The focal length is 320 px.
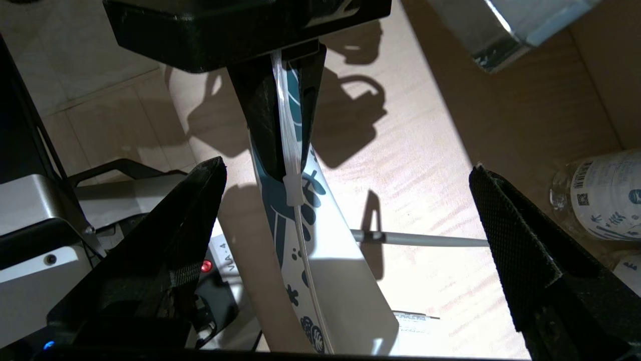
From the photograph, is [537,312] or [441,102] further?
[441,102]

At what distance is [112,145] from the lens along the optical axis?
1017 millimetres

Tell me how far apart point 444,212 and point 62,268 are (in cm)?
37.4

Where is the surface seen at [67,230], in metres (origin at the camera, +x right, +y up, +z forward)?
(-0.294, -0.060, 0.367)

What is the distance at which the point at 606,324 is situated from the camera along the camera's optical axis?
0.060m

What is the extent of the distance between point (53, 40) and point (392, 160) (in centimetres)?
129.5

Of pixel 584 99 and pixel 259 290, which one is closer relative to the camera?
pixel 259 290

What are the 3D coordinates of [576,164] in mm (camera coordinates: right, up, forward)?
(216, 12, 272)

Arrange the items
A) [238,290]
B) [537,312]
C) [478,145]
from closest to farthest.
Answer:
[537,312]
[478,145]
[238,290]

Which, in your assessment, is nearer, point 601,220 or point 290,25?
point 290,25

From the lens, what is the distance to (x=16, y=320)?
9.63 inches

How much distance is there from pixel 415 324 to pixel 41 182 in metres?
0.411

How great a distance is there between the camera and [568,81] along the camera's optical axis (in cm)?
30.0

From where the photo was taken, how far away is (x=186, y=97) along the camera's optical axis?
0.832 ft

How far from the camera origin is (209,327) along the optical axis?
0.789m

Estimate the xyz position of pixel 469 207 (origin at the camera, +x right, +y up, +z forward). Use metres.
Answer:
(0.125, -0.024, 0.272)

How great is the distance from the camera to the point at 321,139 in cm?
25.8

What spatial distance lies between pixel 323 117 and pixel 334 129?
0.042ft

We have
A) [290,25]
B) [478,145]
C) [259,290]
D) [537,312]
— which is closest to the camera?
[537,312]

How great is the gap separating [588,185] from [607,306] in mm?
235

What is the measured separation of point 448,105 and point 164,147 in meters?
0.974

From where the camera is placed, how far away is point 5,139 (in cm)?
35.8

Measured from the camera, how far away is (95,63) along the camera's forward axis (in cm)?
104.6
